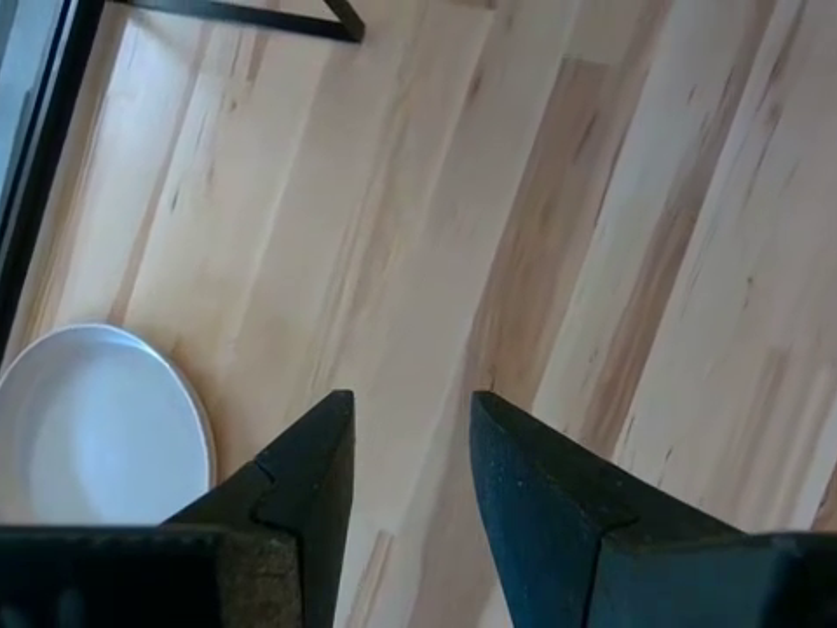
Q1. Project the fingertip-to-white plate at pixel (x=95, y=442) vector onto the approach axis: how long is it?
(a) 27 in (b) 16 in (c) 47 in (d) 9 in
A1. (d)

Q2. For the hand to aim right at the white plate at pixel (x=95, y=442), up or down according to its camera?
(a) up (b) down
A2. (b)

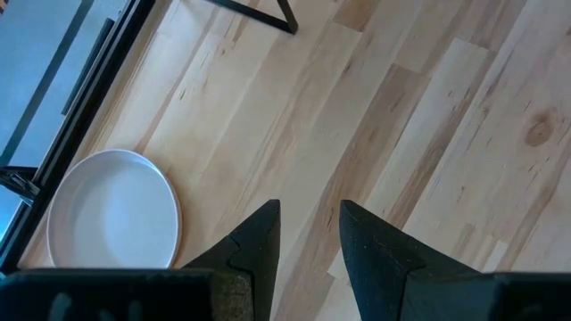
Q3. Project the fingertip-to-round white plate at pixel (x=113, y=218) vector onto the approach axis: how long is it?
(a) 14 in (b) 9 in
A3. (b)

Q4. For the hand to aim right at the round white plate at pixel (x=113, y=218), up or down according to its camera?
(a) up (b) down
A4. (b)

